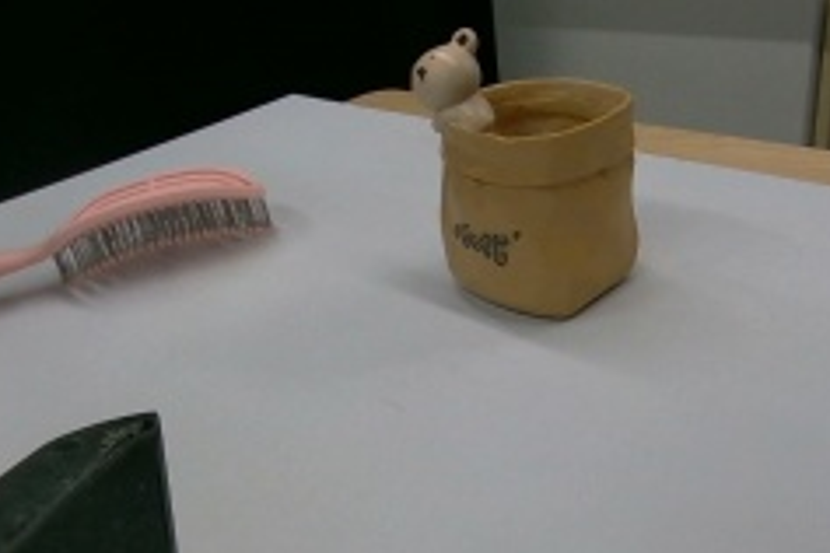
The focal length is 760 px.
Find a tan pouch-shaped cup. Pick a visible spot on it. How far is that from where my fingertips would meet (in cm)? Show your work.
Where the fingertips would meet: at (534, 432), depth ~ 11.2 cm
Tan pouch-shaped cup: at (541, 197), depth ~ 28.2 cm
Ahead = object depth - fingertip depth = 28.2 - 11.2 = 17.0 cm
Right of the fingertips ~ 1.6 cm
Down from the fingertips ~ -7.7 cm
Total distance = sqrt(ahead**2 + right**2 + down**2) = sqrt(17.0**2 + 1.6**2 + (-7.7)**2) = 18.7 cm
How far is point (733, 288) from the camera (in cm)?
31.6
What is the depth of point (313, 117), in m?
0.62
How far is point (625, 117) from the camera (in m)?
0.28
